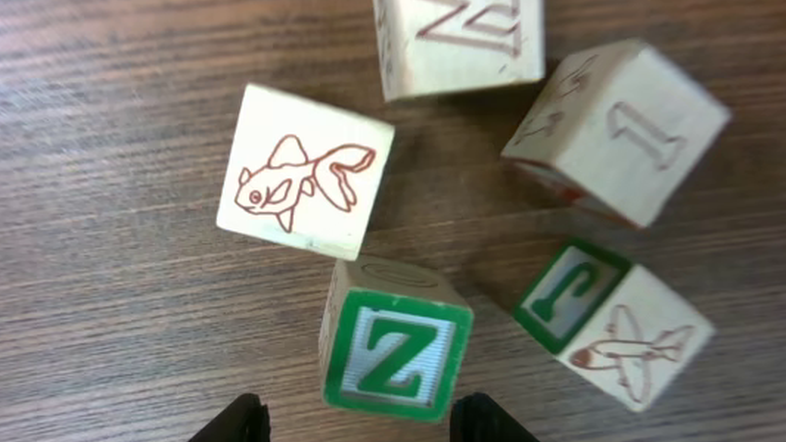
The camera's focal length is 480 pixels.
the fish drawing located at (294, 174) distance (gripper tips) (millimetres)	51
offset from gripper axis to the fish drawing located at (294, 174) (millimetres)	left by 14, up by 43
